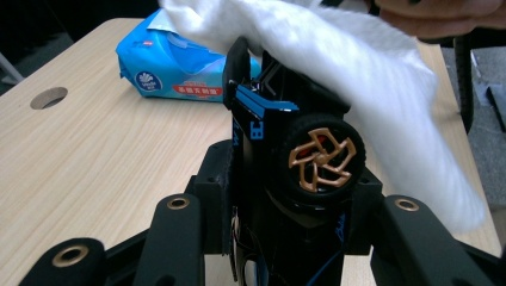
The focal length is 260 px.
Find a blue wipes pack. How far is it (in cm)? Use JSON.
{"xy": [171, 68], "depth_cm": 28.8}
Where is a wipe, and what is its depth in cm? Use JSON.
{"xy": [335, 44], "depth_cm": 7.2}
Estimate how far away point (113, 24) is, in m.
0.510
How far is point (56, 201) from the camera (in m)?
0.247
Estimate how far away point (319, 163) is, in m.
0.069
